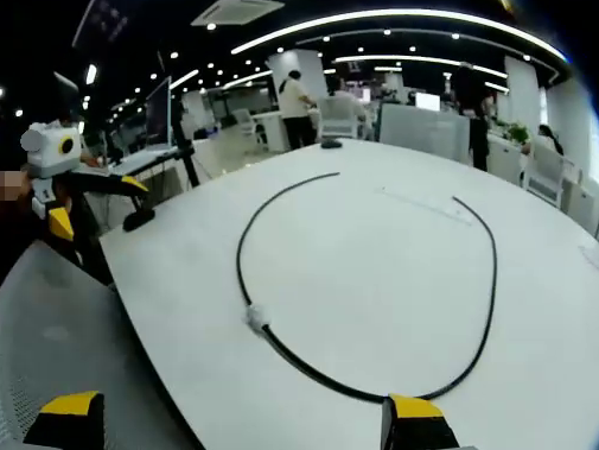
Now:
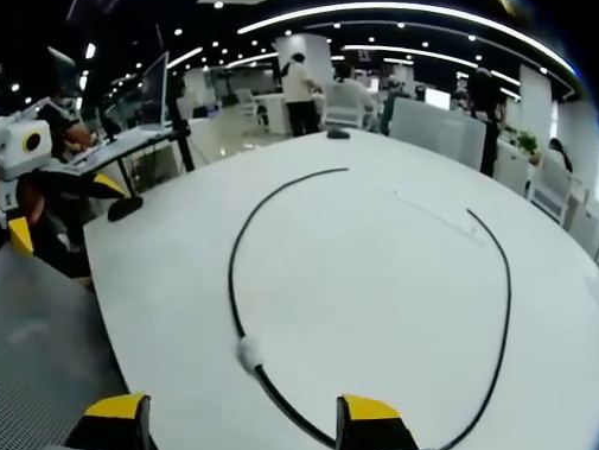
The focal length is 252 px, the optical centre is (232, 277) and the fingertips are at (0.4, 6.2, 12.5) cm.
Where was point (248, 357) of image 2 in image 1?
[256, 319]
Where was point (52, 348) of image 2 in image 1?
[79, 344]
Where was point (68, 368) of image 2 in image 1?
[96, 362]
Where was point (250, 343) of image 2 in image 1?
[258, 308]
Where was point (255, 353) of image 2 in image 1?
[262, 315]
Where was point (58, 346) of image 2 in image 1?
[85, 342]
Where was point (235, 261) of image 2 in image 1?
[242, 254]
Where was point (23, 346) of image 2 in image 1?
[51, 340]
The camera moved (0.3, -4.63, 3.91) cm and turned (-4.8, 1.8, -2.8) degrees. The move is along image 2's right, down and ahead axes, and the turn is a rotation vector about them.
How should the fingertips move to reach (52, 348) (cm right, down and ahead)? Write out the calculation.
Same point in image 1: (79, 344)
Lens distortion: too large to triangulate
Depth by eye ≈ 24.2 cm
Right of the camera ≈ -22.1 cm
Down from the camera ≈ 8.7 cm
Offset = (right, down, depth) - fingertips = (-22.1, 8.7, 24.2) - (0.4, 6.2, 12.5) = (-22.5, 2.5, 11.7) cm
Between the fingers? no
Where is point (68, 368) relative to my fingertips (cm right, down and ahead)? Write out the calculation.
Same point in image 1: (96, 362)
Lens distortion: too large to triangulate
Depth by eye ≈ 24.1 cm
Right of the camera ≈ -19.8 cm
Down from the camera ≈ 10.9 cm
Offset = (right, down, depth) - fingertips = (-19.8, 10.9, 24.1) - (0.4, 6.2, 12.5) = (-20.2, 4.7, 11.6) cm
Between the fingers? no
